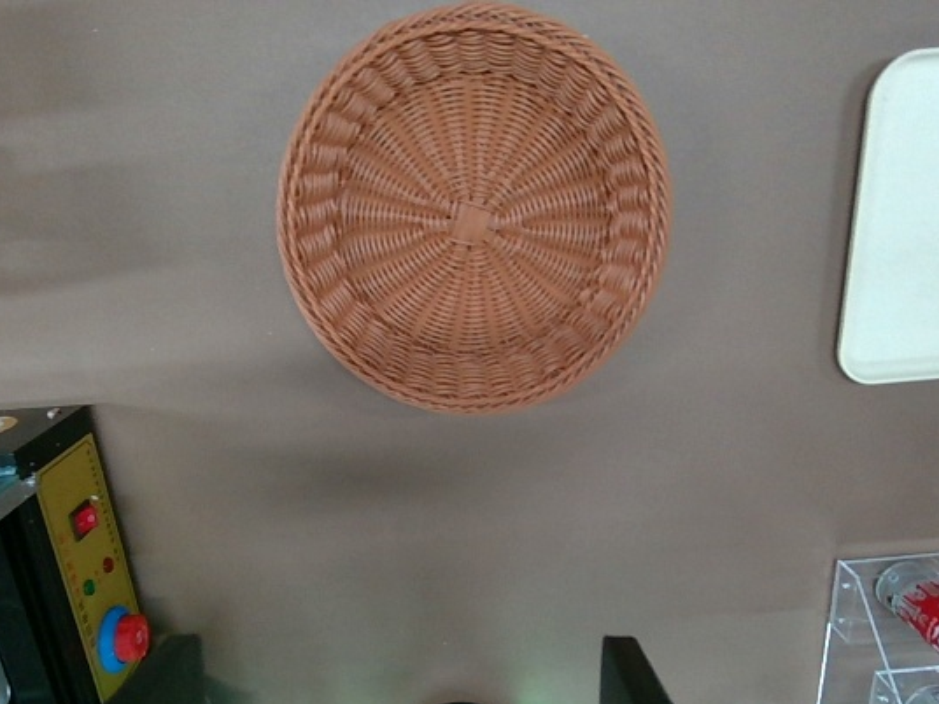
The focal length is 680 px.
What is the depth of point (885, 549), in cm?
67.5
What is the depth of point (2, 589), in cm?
51.6
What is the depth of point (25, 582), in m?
0.518
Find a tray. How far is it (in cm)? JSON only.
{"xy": [938, 209], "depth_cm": 56.2}
